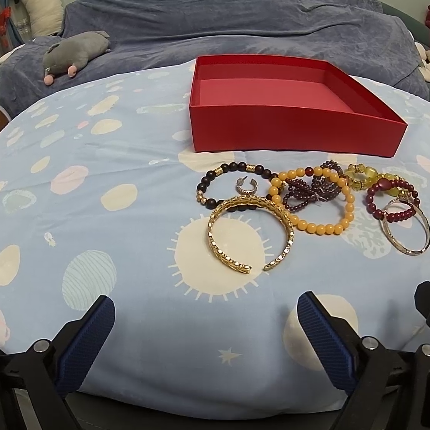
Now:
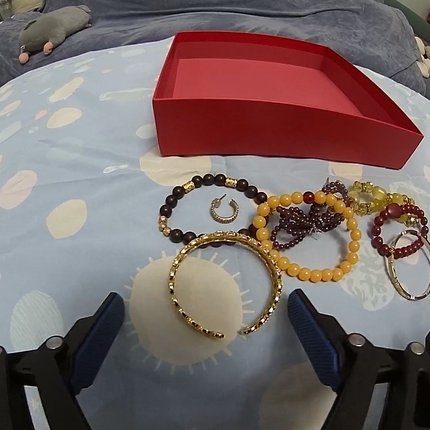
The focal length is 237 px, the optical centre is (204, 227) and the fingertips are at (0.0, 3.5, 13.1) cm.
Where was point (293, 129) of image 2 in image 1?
[296, 126]
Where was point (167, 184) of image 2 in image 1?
[202, 170]
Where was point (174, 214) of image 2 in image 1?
[208, 190]
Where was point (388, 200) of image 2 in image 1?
[379, 177]
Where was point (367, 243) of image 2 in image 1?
[363, 210]
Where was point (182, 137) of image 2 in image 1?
[212, 137]
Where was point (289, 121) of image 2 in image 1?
[292, 120]
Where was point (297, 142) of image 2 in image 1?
[301, 137]
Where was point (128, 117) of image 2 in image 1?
[164, 125]
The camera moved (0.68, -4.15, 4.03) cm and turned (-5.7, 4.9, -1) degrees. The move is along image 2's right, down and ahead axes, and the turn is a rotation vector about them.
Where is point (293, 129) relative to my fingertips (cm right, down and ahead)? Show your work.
Match in image 1: (296, 126)
Lens distortion: too large to triangulate
Depth ≈ 15.1 cm
Right of the camera ≈ 6.4 cm
Down from the camera ≈ -7.0 cm
From the fingertips = (right, down, depth) − fingertips = (6.4, -7.0, 15.1) − (0.0, 3.5, 13.1) = (6.4, -10.5, 2.0) cm
Between the fingers? no
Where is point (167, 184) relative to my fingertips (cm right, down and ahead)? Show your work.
Match in image 1: (202, 170)
Lens distortion: small
With the camera's turn undone = (202, 170) rotated by (5.7, -4.9, 1) degrees = (183, 144)
Parallax in y = 144 − 184 = -40 px
Pixels from centre = 144 − 227 = -83 px
Depth = (focal length × move down − pixels from centre × move ahead) ÷ parallax = (237 × (-4.15) − (-83) × 4.03) ÷ (-40) = (-983.55 − (-334.49)) ÷ (-40) = -649.06 ÷ (-40) = 16.2 cm
Right of the camera = (x − centre x) × depth ÷ focal length = (167 − 204) × 16.2 ÷ 237 = -2.5 cm
Down from the camera = (y − centre y) × depth ÷ focal length = (184 − 227) × 16.2 ÷ 237 = -2.9 cm
From the fingertips = (right, down, depth) − fingertips = (-2.5, -2.9, 16.2) − (0.0, 3.5, 13.1) = (-2.5, -6.4, 3.1) cm
Between the fingers? no
